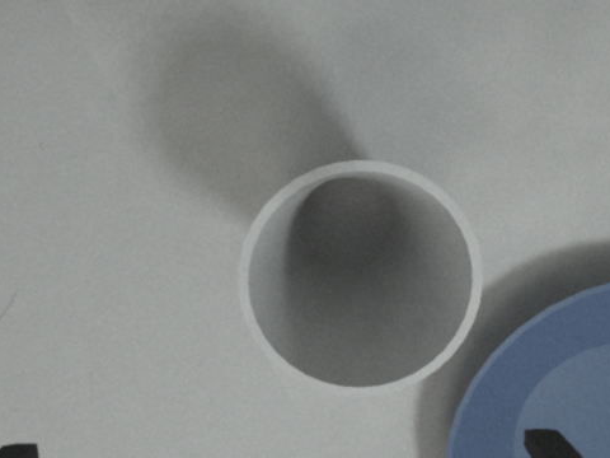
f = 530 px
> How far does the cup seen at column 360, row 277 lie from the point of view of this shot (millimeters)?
240 millimeters
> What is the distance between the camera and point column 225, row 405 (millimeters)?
273 millimeters
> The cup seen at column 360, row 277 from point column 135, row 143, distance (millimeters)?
121 millimeters
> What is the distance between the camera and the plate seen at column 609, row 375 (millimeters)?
259 millimeters
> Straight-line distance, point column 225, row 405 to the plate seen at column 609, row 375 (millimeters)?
193 millimeters
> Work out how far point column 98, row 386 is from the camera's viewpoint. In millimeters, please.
273 millimeters
